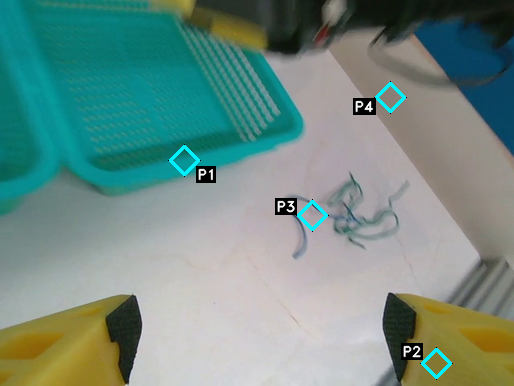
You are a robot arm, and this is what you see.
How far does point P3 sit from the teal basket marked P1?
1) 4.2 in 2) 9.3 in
2) 9.3 in
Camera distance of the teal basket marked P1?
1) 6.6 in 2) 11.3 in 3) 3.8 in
2) 11.3 in
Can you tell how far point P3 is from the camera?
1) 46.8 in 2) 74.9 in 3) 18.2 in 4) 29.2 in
3) 18.2 in
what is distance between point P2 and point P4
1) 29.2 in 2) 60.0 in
1) 29.2 in
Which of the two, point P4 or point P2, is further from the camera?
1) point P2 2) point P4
2) point P4
